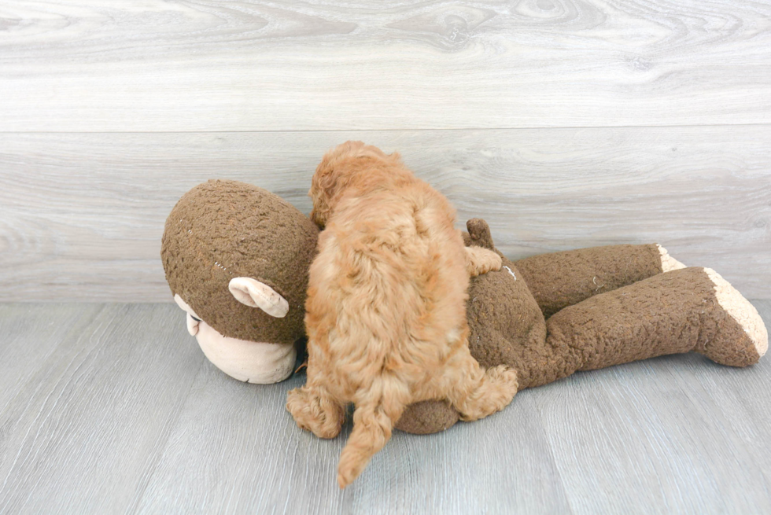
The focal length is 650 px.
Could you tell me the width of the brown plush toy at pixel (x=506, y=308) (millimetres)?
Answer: 233
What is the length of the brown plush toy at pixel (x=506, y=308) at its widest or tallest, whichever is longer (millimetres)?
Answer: 669
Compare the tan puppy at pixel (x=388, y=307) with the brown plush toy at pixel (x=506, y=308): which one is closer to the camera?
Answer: tan puppy
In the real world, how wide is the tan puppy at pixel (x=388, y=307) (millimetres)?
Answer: 187
